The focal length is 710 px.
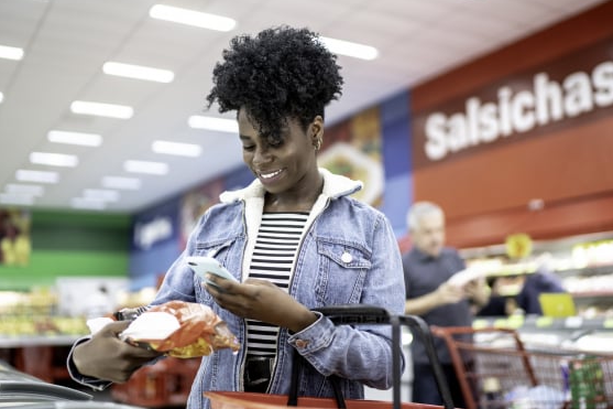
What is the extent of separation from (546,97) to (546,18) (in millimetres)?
821

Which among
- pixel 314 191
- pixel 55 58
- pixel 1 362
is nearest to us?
pixel 314 191

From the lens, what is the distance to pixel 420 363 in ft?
13.2

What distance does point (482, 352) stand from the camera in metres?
3.49

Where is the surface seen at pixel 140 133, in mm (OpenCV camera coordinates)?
(-2711, -1149, 11623)

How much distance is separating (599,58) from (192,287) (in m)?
6.46

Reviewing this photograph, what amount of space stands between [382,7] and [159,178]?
9.19 meters

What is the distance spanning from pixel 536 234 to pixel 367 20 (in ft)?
9.46

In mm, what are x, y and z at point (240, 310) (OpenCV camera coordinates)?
(-113, 180, 1214)

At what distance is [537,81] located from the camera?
7648mm

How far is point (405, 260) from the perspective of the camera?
14.5 feet

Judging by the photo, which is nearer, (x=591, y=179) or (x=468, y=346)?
(x=468, y=346)

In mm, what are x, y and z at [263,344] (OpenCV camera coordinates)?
(-89, 289, 1473)

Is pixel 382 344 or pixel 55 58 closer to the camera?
pixel 382 344

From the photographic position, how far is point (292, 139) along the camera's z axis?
1462 millimetres

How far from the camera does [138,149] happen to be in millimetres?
12682

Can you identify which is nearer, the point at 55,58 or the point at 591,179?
the point at 591,179

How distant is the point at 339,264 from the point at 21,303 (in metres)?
18.2

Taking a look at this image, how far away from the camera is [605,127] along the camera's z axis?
22.5 ft

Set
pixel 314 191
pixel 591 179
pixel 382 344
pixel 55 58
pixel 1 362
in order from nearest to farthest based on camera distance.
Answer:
pixel 382 344, pixel 314 191, pixel 1 362, pixel 591 179, pixel 55 58

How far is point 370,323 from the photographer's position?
4.15 ft

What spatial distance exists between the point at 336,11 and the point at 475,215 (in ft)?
9.66

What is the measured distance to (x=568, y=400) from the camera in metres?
3.24
